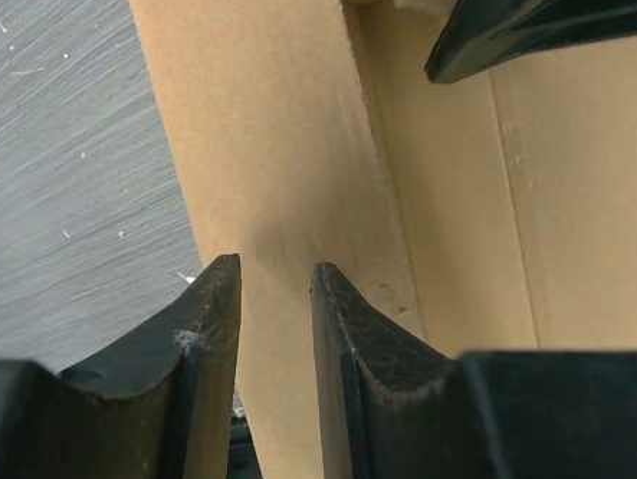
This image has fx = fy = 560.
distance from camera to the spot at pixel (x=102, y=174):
40.4 centimeters
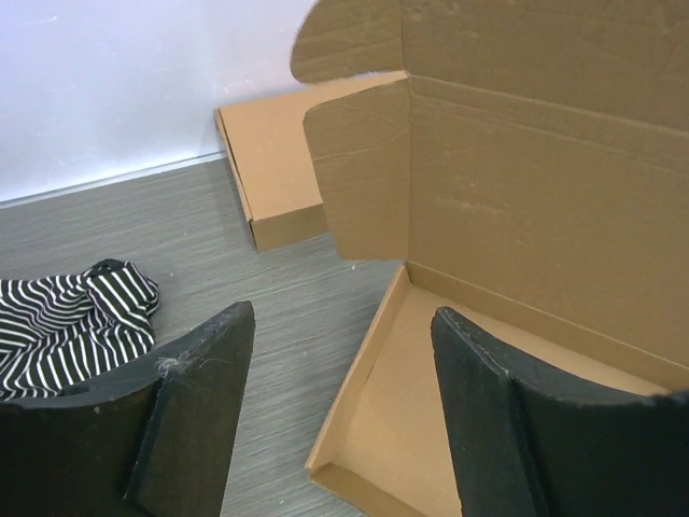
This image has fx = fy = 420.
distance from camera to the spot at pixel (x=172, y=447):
8.2 centimeters
